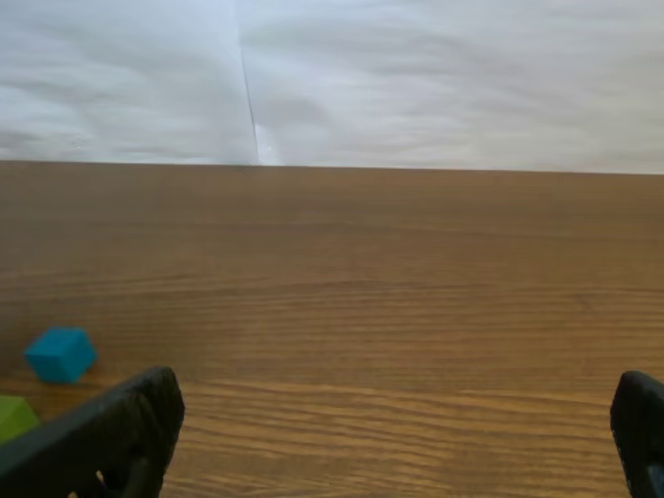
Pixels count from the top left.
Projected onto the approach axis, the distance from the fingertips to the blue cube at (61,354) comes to 6.3 inches.
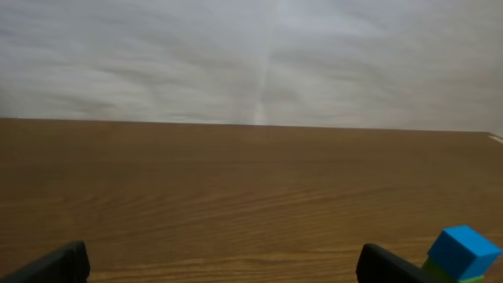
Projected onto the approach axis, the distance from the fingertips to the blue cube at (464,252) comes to 3.3 inches.
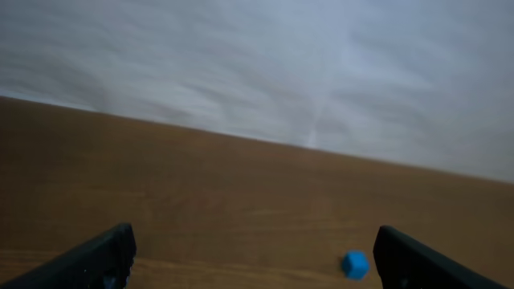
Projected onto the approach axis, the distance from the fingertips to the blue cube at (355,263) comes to 7.8 inches.
